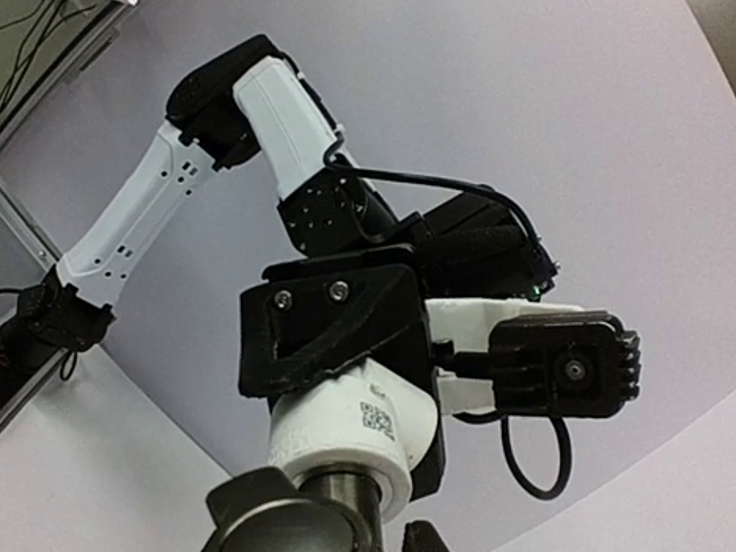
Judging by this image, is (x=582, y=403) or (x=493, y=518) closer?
(x=582, y=403)

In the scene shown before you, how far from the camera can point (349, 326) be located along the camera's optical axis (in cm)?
16.8

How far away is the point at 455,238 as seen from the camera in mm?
278

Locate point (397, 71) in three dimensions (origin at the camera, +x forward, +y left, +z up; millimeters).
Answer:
(639, -38, 252)

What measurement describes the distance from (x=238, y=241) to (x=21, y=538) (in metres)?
0.45

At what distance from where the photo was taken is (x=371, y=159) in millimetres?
675

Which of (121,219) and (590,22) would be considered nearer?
(121,219)

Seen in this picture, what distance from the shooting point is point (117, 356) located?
0.75m

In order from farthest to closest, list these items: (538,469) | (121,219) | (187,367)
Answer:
(538,469) > (187,367) > (121,219)

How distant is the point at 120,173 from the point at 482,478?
735mm

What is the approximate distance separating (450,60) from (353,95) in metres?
0.13

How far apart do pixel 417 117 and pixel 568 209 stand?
242 mm

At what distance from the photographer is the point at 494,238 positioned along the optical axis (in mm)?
265

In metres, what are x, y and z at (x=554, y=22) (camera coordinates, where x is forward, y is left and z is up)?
(0.620, -0.245, 0.323)

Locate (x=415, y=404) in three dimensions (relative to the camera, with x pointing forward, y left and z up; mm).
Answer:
(189, -17, -46)

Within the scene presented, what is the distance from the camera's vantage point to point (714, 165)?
687 millimetres

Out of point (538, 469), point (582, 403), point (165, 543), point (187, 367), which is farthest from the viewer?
point (538, 469)

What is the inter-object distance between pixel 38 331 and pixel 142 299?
0.24 m

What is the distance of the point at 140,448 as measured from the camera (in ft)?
2.16

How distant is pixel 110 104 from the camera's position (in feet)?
2.09

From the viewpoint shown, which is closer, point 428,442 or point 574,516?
point 428,442

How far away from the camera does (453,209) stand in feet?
0.98

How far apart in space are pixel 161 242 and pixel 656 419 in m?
0.85
